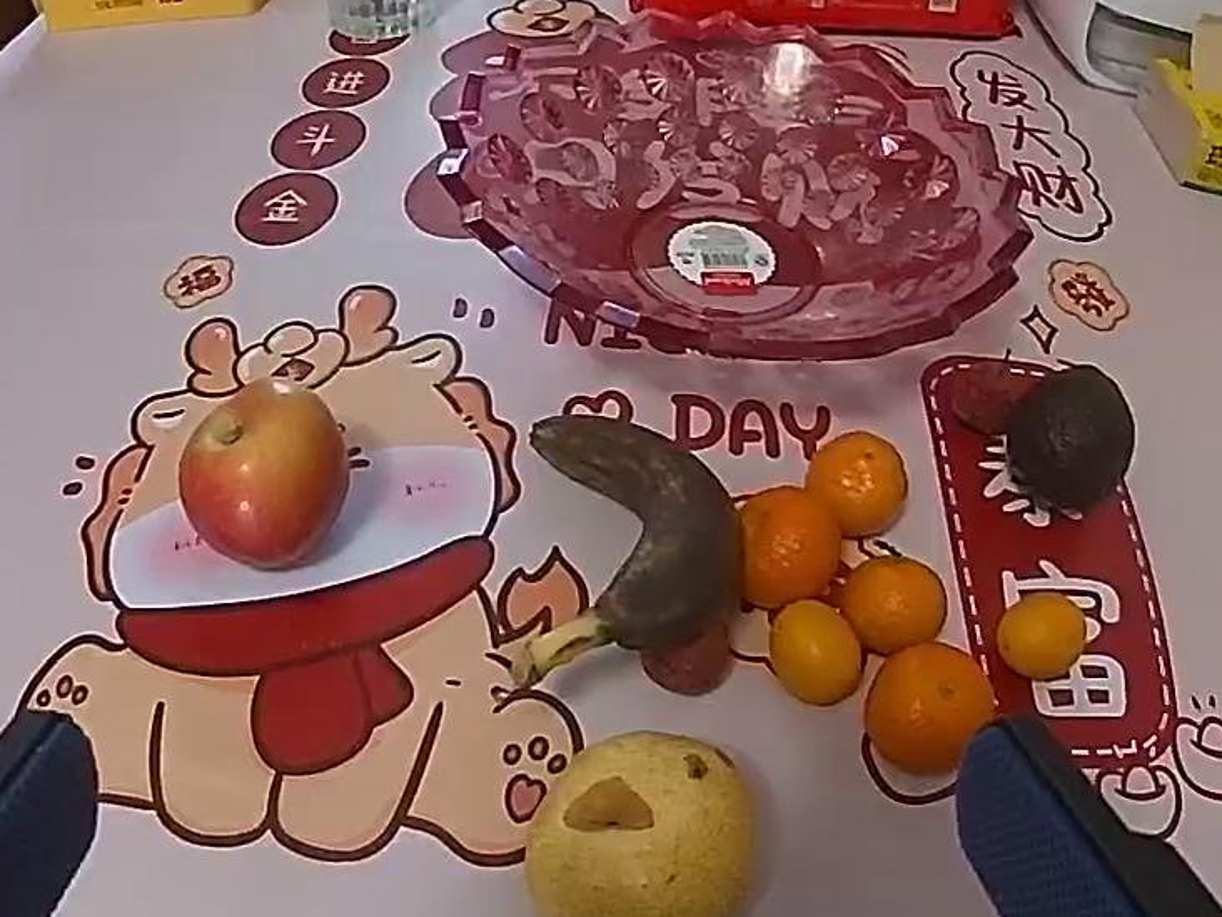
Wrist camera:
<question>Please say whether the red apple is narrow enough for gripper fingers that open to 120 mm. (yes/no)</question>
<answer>Yes</answer>
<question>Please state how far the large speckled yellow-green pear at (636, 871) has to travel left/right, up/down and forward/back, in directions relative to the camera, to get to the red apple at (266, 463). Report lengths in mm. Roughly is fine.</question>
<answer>121 mm to the left, then 107 mm up, then 100 mm forward</answer>
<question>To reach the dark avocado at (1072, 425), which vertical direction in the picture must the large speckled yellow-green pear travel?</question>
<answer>Up</answer>
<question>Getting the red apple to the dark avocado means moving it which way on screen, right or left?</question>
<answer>Right</answer>
